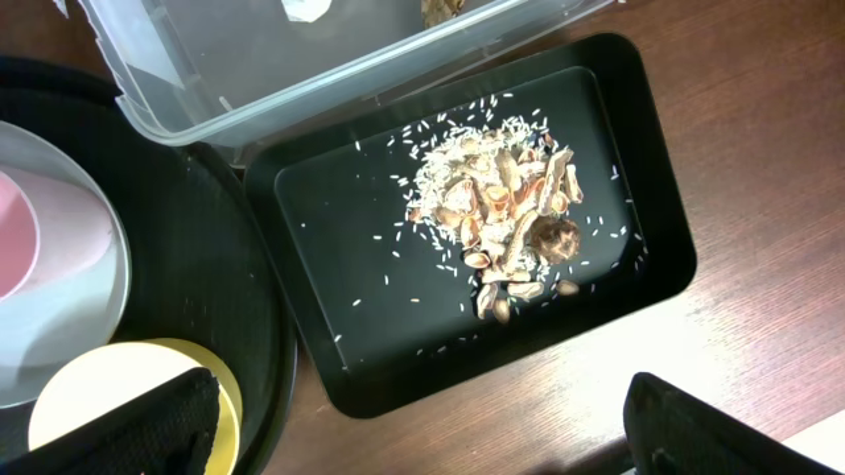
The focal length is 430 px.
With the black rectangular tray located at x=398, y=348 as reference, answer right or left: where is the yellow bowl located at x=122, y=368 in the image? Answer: left
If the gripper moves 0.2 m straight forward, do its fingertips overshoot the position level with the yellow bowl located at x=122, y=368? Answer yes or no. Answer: yes
